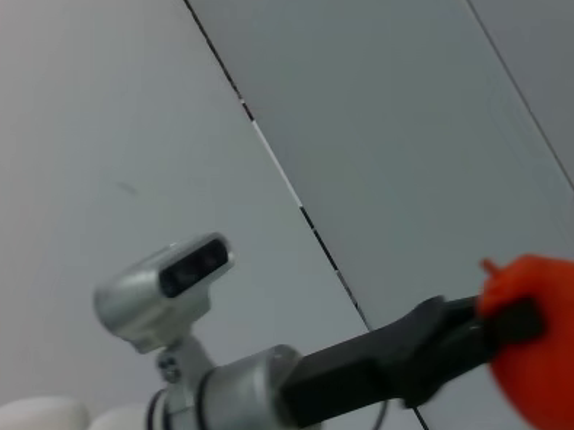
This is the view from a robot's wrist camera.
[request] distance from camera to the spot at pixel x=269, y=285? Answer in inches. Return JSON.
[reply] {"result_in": 38.2}
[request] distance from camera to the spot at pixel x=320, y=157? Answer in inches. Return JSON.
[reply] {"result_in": 36.1}
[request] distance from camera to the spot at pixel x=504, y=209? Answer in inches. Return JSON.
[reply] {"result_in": 28.9}
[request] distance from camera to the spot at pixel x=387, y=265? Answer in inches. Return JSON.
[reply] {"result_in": 36.0}
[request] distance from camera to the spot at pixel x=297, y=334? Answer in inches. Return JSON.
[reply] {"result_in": 38.3}
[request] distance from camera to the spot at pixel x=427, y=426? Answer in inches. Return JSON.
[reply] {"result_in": 40.1}
